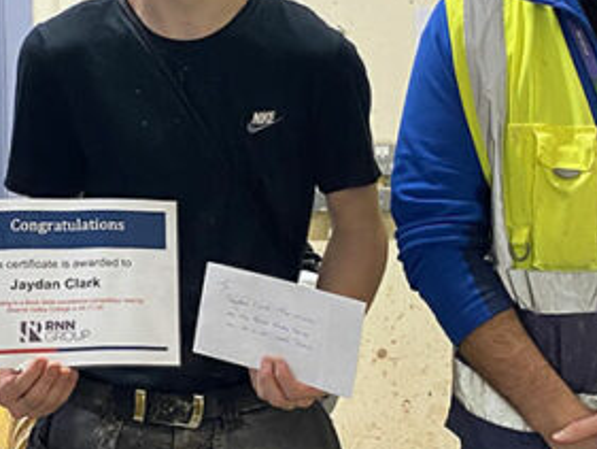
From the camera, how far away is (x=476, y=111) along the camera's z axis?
1.67 m

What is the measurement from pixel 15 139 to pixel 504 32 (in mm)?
718

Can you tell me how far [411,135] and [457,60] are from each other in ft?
0.42

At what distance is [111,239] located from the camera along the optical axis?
155cm

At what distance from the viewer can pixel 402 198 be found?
5.60 feet

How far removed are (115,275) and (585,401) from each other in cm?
68

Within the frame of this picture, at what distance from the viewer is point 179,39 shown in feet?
5.25

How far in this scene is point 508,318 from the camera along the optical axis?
166 centimetres

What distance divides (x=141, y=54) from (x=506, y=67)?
0.52m

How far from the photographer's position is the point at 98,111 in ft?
5.20

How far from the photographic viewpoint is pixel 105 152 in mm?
1596

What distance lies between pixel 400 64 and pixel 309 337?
6.39 feet

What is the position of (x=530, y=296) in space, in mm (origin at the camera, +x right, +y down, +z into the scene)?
(327, 102, 1667)

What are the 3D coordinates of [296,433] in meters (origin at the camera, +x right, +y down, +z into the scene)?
(0.00, 0.29, 1.64)

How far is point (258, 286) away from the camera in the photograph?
1533 mm

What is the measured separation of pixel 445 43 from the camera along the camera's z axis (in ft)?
5.56

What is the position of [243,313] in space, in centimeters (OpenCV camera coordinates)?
(-7, 12, 154)

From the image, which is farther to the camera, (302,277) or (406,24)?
(406,24)

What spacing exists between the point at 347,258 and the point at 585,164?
14.0 inches

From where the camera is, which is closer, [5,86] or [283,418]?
[283,418]
